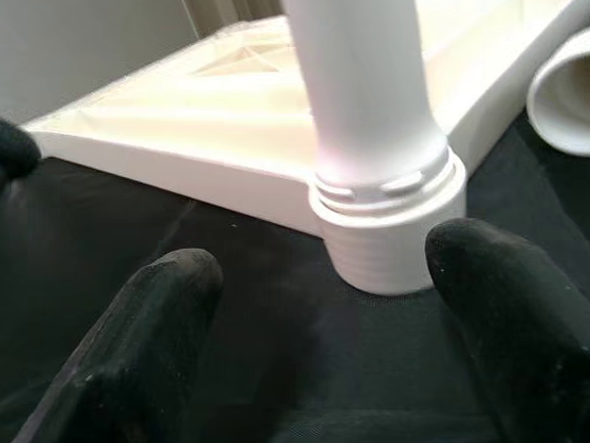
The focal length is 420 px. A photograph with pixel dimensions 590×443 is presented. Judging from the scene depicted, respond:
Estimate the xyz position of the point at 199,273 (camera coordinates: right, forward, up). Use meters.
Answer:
(-0.021, 0.089, -0.011)

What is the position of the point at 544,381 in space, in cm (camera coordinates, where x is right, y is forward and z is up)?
(3.8, 6.3, -2.4)

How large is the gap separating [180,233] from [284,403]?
0.428ft

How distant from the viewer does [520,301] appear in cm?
6.8

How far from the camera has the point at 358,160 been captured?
11.7 centimetres

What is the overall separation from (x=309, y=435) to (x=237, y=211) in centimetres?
12.9

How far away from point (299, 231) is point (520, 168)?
10.0 cm

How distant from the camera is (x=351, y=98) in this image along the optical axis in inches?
4.18

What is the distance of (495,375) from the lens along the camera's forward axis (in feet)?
0.246

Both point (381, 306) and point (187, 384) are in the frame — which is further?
point (381, 306)

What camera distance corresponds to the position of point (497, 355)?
7.4 cm

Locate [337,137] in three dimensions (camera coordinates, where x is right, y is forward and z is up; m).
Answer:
(0.012, 0.116, 0.024)

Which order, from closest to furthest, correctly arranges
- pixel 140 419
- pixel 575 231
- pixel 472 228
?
pixel 140 419
pixel 472 228
pixel 575 231

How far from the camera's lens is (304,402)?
122mm

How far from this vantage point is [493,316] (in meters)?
0.075

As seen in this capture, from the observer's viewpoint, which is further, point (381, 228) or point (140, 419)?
point (381, 228)

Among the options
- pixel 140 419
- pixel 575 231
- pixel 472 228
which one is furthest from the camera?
pixel 575 231

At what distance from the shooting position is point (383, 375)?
122 millimetres

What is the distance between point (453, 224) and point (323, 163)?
0.045 meters

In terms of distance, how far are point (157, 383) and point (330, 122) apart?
0.258 feet

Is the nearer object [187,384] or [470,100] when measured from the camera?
[187,384]

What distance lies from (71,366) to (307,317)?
0.095 m

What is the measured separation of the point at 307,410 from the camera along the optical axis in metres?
0.119
